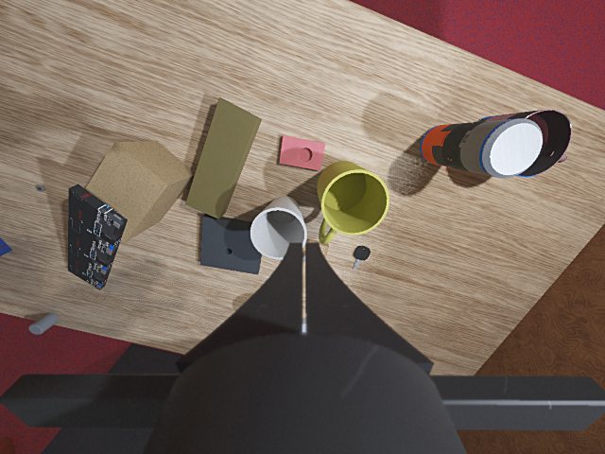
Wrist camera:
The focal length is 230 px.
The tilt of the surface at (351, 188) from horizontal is 0 deg.
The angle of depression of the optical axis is 68 deg.
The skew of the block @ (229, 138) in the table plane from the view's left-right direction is 64 deg.
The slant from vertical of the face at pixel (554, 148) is 0 deg.
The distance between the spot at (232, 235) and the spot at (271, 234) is 0.079 m.
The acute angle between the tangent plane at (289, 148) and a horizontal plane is 0 deg.
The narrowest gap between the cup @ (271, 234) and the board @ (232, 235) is 0.013 m.
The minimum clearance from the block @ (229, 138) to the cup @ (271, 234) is 0.057 m.
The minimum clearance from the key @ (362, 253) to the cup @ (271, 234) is 0.113 m.
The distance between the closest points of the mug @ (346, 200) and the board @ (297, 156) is 0.005 m.
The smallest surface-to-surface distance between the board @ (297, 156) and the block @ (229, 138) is 0.035 m.
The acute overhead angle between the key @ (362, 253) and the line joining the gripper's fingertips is 71 deg.
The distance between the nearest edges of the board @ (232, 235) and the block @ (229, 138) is 0.008 m.
